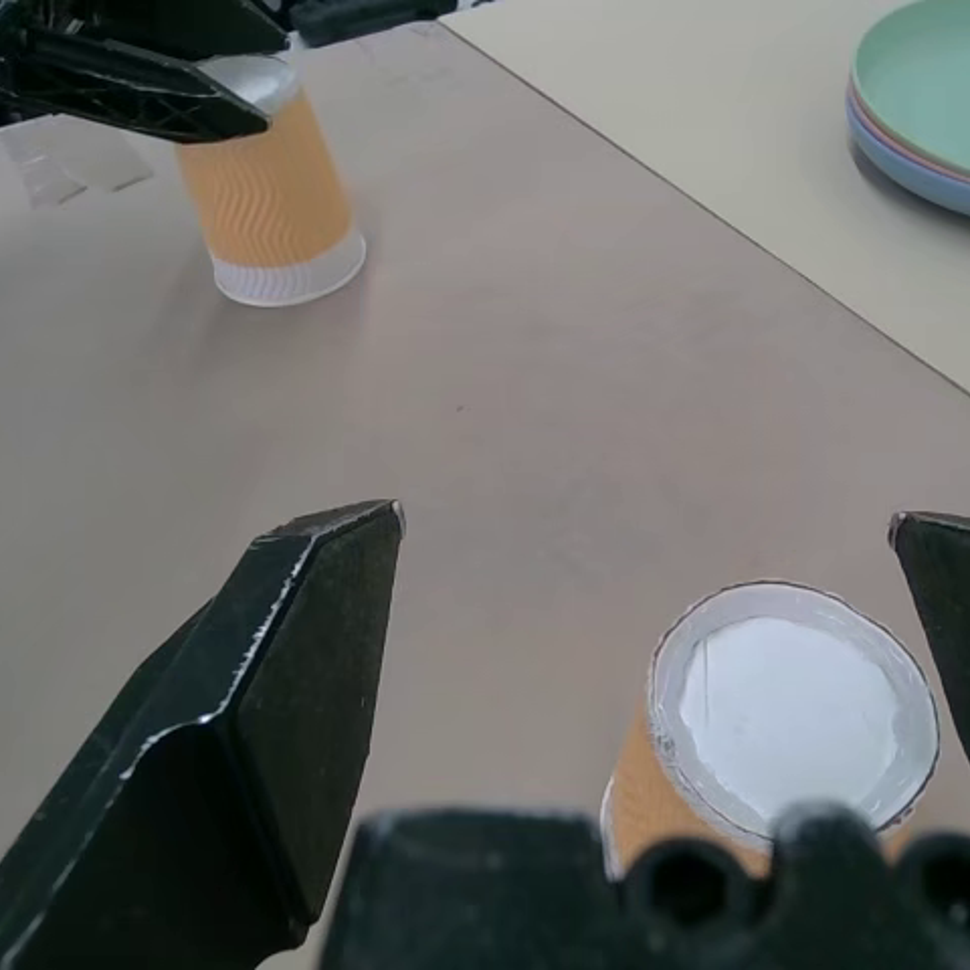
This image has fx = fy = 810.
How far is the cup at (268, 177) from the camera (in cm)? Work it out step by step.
True span ≈ 6.0 cm
Opposite edges: (194, 202), (330, 157)
Span in the image = √((330 - 194)² + (202 - 157)²) = 143 px
Distance = focal length · true span / span in the image = 810 · 6.0 / 143 = 34.0 cm
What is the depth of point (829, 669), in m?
0.15
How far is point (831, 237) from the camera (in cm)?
39.6
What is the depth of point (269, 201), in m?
0.33
